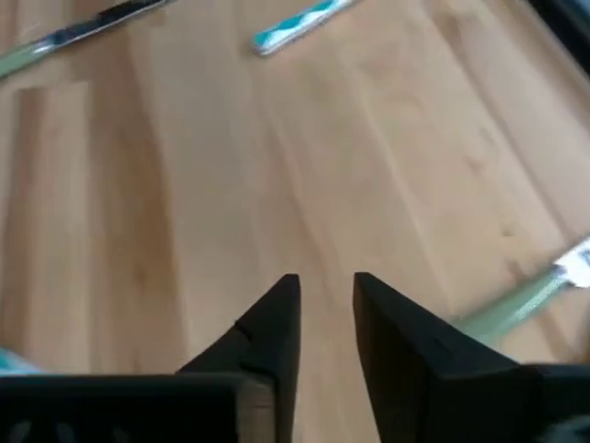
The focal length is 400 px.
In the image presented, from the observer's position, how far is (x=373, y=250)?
22.4 centimetres

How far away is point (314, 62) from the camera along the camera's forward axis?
29.1 cm

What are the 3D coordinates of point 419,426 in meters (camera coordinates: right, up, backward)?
(0.020, -0.033, -0.065)

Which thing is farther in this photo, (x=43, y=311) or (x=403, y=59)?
(x=403, y=59)

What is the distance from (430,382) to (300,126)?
0.220 meters

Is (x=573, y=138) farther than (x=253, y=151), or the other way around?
(x=573, y=138)

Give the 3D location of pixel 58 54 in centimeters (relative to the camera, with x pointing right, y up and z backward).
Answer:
(-16.4, 11.6, -27.2)

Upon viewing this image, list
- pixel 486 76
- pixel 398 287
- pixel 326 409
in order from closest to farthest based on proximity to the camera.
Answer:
pixel 326 409
pixel 398 287
pixel 486 76

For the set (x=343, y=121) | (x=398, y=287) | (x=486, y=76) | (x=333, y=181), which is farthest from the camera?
(x=486, y=76)

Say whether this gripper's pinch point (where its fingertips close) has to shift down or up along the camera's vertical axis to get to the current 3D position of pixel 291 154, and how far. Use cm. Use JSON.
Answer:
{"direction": "up", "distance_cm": 6.1}

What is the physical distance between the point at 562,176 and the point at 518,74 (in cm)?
9.3

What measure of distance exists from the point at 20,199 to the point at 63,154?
1.41 inches

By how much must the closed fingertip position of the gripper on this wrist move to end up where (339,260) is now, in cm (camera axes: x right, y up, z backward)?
(1.5, -0.2, -11.0)

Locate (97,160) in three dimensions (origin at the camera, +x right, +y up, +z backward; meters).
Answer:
(-0.118, 0.036, -0.235)

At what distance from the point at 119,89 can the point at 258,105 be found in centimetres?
9.3

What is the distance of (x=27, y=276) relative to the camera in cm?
19.9

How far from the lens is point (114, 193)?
226 mm

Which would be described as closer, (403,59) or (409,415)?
(409,415)

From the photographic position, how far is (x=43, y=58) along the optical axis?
0.269 meters

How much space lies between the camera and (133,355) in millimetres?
187

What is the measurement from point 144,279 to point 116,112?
0.117m

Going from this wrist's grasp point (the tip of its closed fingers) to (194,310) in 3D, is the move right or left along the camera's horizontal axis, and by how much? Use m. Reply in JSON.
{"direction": "left", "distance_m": 0.059}

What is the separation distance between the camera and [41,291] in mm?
196

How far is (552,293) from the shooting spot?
0.710 feet

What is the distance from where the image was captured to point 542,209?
247mm

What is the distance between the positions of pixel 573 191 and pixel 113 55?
32.1 cm

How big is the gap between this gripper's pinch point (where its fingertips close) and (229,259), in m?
0.114
